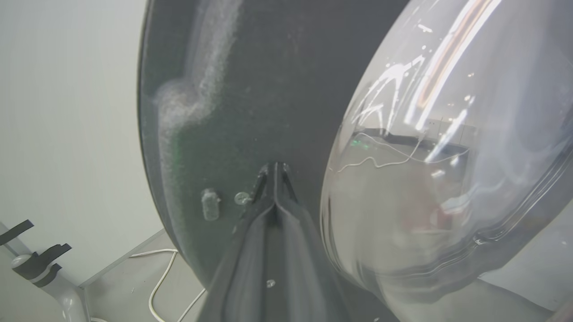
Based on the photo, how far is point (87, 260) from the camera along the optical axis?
0.649 meters

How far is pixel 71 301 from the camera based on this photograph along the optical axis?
0.593 meters

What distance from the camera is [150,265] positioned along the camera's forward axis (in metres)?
0.745

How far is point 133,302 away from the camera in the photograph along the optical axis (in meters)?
0.638

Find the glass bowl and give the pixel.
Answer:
(447, 156)

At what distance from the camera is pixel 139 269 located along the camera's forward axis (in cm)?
73.7

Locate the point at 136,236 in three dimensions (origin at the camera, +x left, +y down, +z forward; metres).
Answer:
(0.493, 0.273, 0.712)

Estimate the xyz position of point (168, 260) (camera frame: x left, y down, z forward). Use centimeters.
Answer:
(40.9, 37.3, 75.2)

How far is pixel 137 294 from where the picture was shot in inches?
25.87

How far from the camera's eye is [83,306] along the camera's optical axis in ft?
1.984

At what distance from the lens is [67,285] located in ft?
2.015
